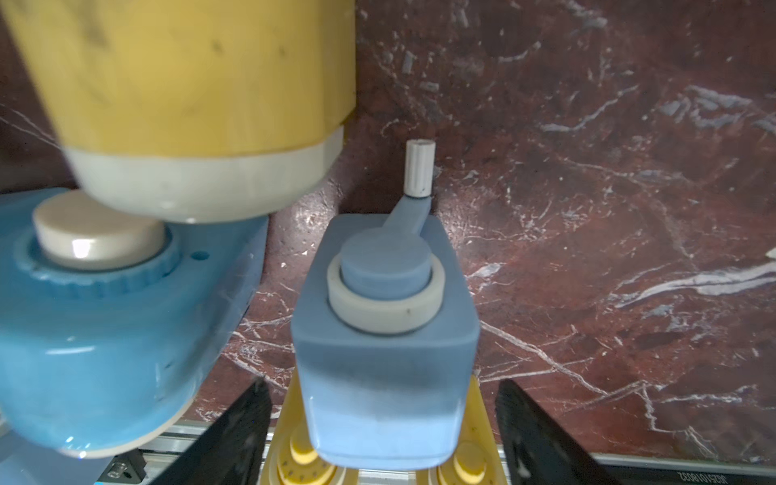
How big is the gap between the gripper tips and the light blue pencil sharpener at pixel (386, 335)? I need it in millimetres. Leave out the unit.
36

